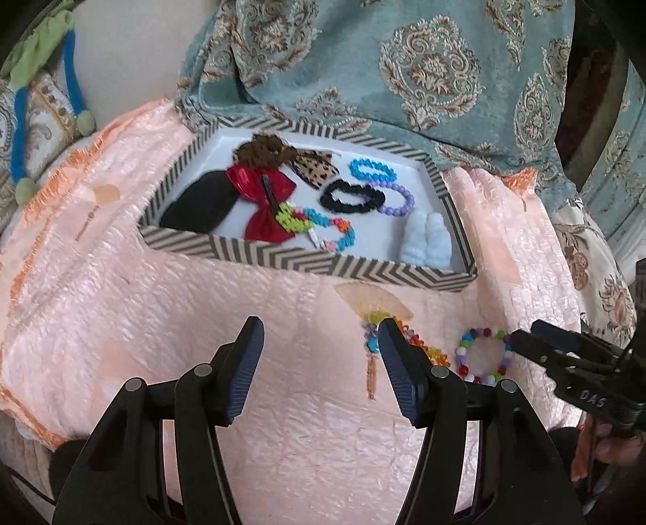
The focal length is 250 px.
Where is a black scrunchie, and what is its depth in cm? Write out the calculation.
Location: (375, 197)
Edges: (323, 192), (383, 204)
Apparent size = sqrt((383 - 323)**2 + (204 - 192)**2) = 61 px
Actual size ~ 6.9 cm
Distance = focal length * actual size / apparent size = 250 * 6.9 / 61 = 28.3 cm
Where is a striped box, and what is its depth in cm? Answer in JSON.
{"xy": [212, 246], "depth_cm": 19.4}
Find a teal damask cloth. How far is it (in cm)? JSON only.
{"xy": [460, 80], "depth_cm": 31.9}
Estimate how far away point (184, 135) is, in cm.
33.1
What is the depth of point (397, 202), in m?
0.298
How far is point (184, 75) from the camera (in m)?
0.298
